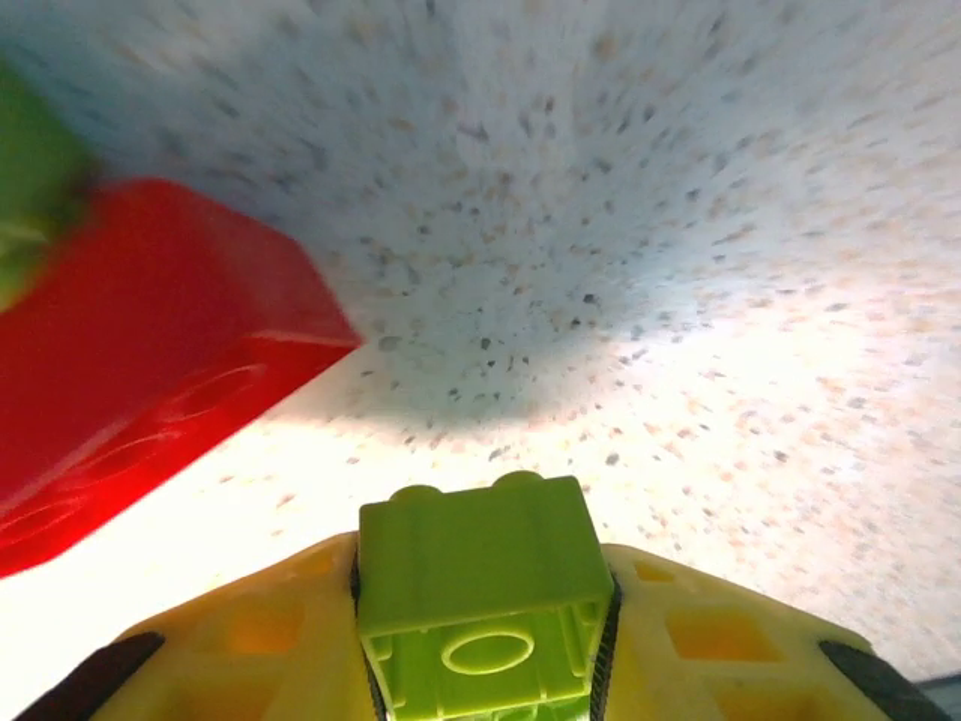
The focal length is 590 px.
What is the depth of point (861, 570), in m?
0.20
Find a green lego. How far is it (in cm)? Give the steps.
Position in the image: (488, 585)
Opposite edges: (359, 596), (611, 596)
Size in pixels = 611 - 359 = 252 px
Actual size: about 3.1 cm
Distance = focal length * actual size / size in pixels = 590 * 3.1 / 252 = 7.3 cm
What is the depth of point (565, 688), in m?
0.07
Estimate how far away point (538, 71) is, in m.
0.09
